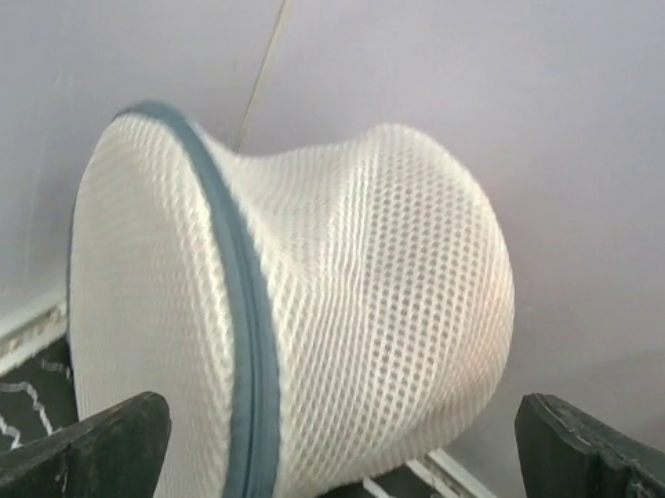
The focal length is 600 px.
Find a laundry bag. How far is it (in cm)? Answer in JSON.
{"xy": [293, 289], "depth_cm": 17.1}
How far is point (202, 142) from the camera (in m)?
0.179
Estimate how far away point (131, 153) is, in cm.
18.3
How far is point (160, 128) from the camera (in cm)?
17.9
